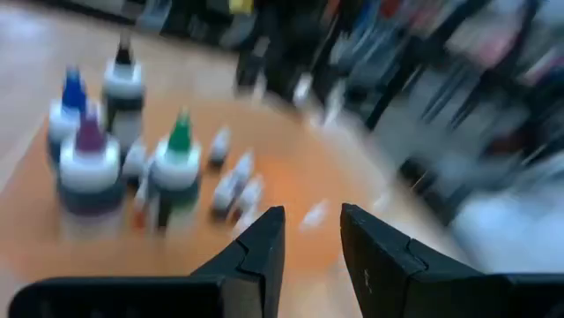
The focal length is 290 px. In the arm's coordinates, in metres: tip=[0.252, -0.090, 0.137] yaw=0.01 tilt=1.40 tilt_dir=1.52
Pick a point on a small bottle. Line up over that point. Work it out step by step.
Small bottle: at (91, 186)
Spot straight below the gripper: below the picture
Error right in the picture ~ -0.105 m
Error up in the picture ~ 0.045 m
Picture right, in the arm's axes = (cos(yaw), sin(yaw)) = (cos(0.01), sin(0.01)) = (1.000, 0.010)
Picture up, in the arm's axes = (-sin(yaw), cos(yaw)) = (-0.010, 1.000)
Move = error right * picture right + error up * picture up = -0.105 * (1.000, 0.010) + 0.045 * (-0.010, 1.000) = (-0.105, 0.044) m
Goal = tip + move = (0.252, -0.090) + (-0.105, 0.044) = (0.147, -0.046) m
Distance to move = sqrt((-0.105)**2 + 0.044**2) = 0.114 m
Lined up already (within 0.02 m)? 0.114 >= 0.02, so no
